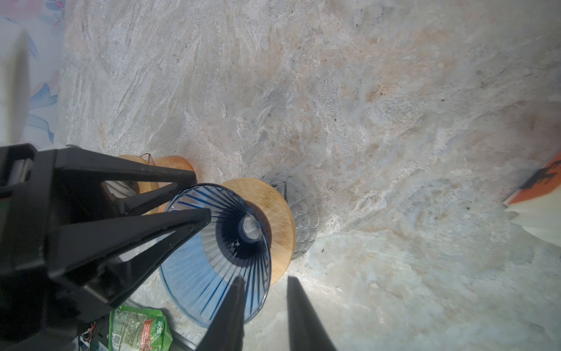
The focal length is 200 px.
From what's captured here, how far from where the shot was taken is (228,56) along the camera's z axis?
1.039ft

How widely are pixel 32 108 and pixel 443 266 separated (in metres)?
0.907

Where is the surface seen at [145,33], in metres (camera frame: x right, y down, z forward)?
(-0.236, -0.261, 0.387)

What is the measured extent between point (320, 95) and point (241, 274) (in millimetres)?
226

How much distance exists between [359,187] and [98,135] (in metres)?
0.539

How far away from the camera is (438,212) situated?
218mm

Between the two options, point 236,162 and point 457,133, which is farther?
point 236,162

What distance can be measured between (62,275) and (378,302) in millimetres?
294

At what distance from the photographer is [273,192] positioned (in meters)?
0.177

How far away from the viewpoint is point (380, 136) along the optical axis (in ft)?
0.784

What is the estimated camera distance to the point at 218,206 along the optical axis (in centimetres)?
17.3

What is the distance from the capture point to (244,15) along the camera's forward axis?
30.6 cm

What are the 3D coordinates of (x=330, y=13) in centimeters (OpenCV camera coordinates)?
(8.6, -20.0, 25.9)

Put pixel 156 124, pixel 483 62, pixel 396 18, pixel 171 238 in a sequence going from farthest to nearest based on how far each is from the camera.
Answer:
pixel 156 124, pixel 396 18, pixel 483 62, pixel 171 238

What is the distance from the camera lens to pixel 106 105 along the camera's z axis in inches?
17.03

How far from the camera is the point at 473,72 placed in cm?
20.7

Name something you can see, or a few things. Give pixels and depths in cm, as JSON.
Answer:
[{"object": "blue ribbed cone", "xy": [218, 242], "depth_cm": 19.2}]

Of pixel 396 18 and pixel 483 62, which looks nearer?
pixel 483 62
